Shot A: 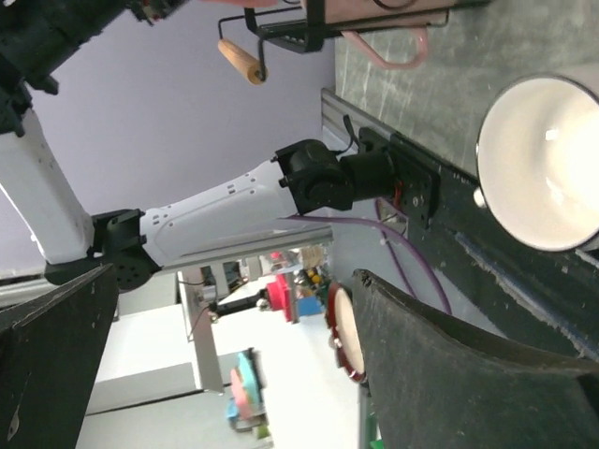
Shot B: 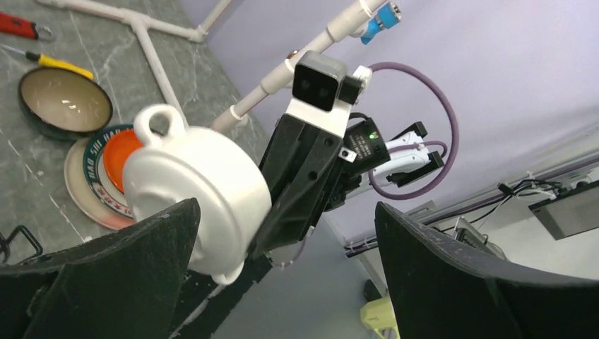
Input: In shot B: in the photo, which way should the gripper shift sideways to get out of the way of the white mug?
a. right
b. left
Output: a
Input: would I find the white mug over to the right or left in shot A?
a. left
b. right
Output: b
